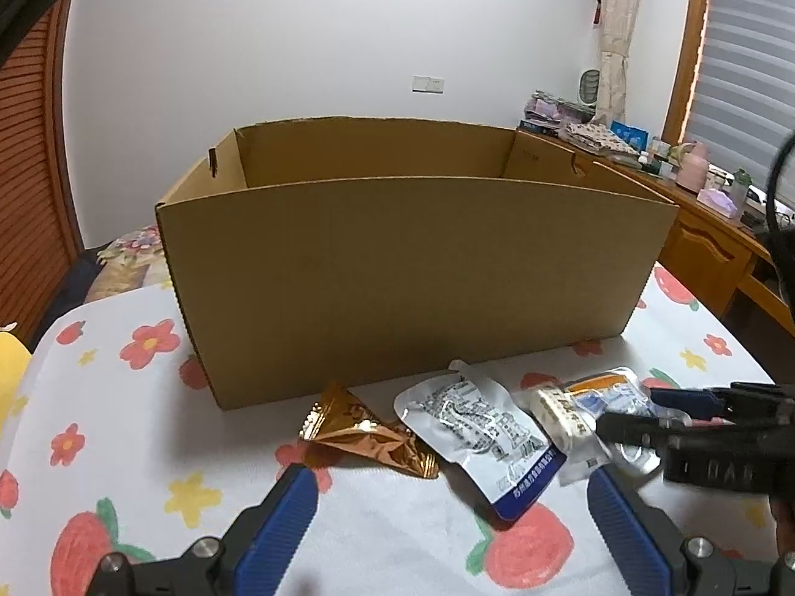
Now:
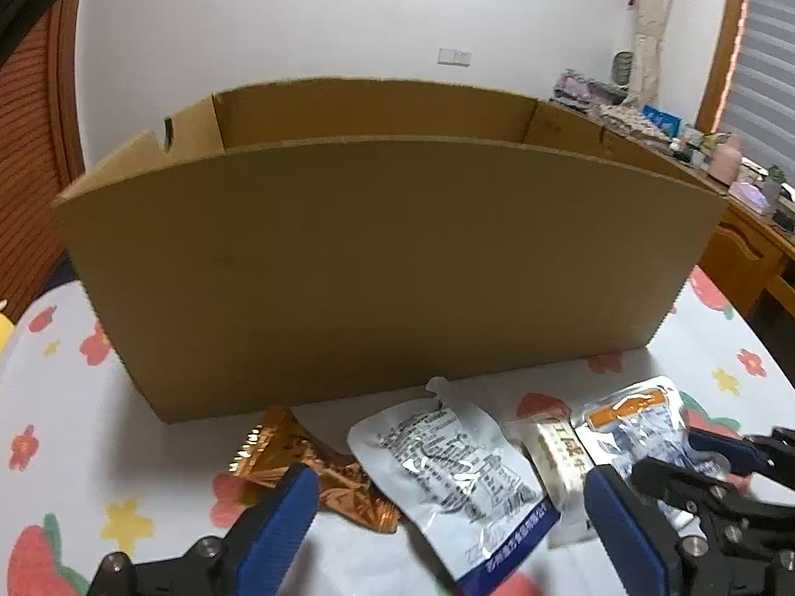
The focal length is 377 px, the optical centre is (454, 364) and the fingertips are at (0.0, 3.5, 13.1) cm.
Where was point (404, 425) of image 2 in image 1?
[437, 394]
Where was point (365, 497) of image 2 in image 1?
[412, 449]
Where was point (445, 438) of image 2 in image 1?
[470, 401]
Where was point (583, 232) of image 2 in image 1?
[561, 242]
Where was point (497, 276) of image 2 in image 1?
[501, 277]
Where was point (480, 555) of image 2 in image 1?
[508, 485]
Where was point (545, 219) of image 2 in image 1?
[533, 233]
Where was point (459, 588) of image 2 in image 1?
[495, 512]
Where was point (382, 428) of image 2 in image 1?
[420, 396]
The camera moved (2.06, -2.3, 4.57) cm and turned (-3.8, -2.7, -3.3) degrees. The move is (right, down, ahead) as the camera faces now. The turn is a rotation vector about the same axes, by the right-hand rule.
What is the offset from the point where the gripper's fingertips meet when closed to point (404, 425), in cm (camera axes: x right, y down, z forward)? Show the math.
In image 1: (437, 394)
Lens distortion: small
Corrected for the turn = (437, 394) rotated by (3.8, 2.7, 3.3) degrees = (454, 368)
Parallax in y = 368 - 425 = -57 px
Pixels from centre = 368 - 364 = 4 px
Depth = (focal length * move down - pixels from centre * move ahead) / parallax = (377 * (-2.3) - 4 * 4.57) / (-57) = (-867.1 - 18.28) / (-57) = -885.38 / (-57) = 15.5 cm
Right of the camera = (x - centre x) * depth / focal length = (404 - 454) * 15.5 / 377 = -2.1 cm
Down from the camera = (y - centre y) * depth / focal length = (425 - 364) * 15.5 / 377 = 2.5 cm
From the fingertips = (right, down, depth) - fingertips = (-2.1, 2.5, 15.5) - (0.0, 3.5, 13.1) = (-2.1, -1.0, 2.4) cm
Between the fingers? no
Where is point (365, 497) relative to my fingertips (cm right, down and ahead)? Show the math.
In image 1: (412, 449)
Lens distortion: too large to triangulate
Estimated depth ~ 13.7 cm
Right of the camera ~ -3.5 cm
Down from the camera ~ 5.2 cm
From the fingertips = (right, down, depth) - fingertips = (-3.5, 5.2, 13.7) - (0.0, 3.5, 13.1) = (-3.5, 1.7, 0.6) cm
Between the fingers? no
